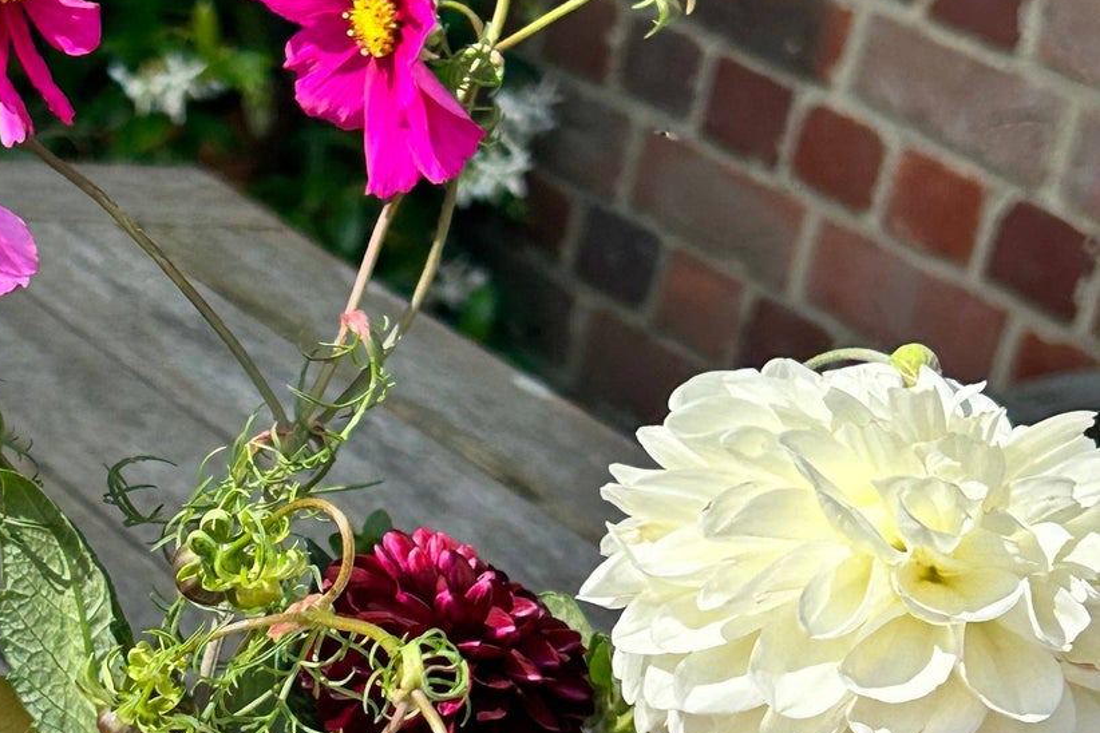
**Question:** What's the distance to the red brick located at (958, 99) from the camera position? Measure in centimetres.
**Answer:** Close to 275 centimetres.

